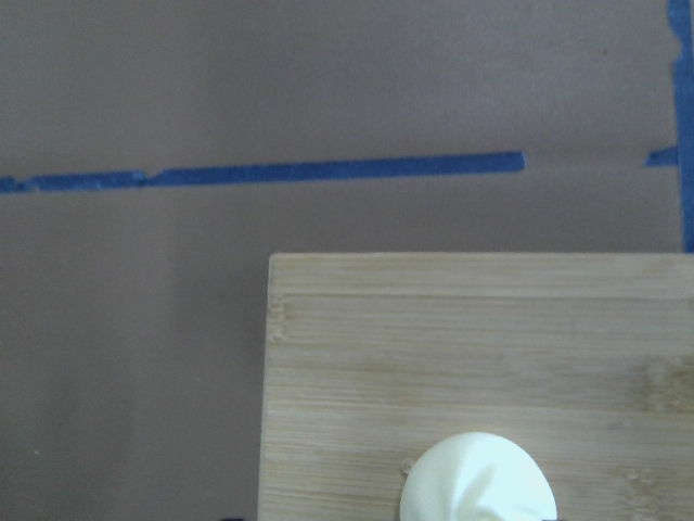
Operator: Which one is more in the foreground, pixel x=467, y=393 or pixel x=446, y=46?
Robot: pixel x=467, y=393
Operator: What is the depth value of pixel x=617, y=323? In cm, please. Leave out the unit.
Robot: 21.0
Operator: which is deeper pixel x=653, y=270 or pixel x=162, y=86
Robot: pixel x=162, y=86
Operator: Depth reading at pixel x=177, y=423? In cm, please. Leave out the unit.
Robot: 25.5
